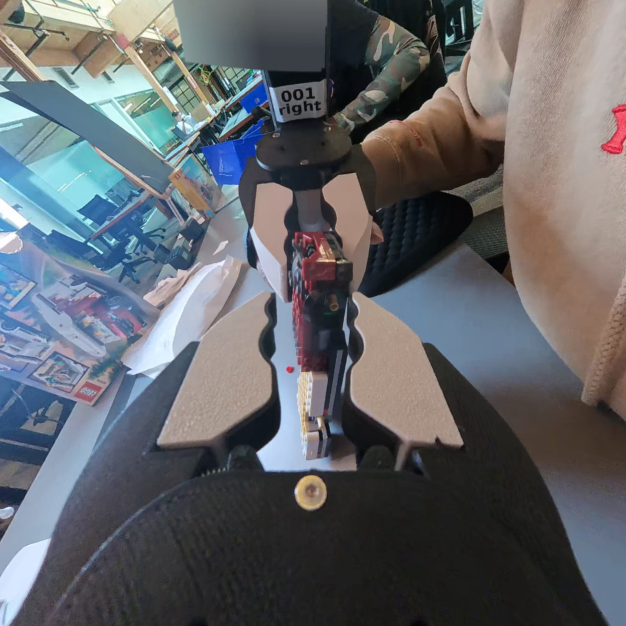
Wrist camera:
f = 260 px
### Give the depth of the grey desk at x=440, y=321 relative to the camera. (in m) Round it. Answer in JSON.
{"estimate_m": 0.25}

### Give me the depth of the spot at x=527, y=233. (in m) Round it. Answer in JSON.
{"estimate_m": 0.18}

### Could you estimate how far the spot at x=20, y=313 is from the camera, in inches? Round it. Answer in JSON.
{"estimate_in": 17}

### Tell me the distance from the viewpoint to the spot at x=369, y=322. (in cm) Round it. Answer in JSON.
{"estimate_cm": 10}

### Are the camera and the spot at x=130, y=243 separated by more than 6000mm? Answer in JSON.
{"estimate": false}

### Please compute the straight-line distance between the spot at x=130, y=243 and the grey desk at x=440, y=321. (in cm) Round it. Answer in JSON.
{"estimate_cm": 446}

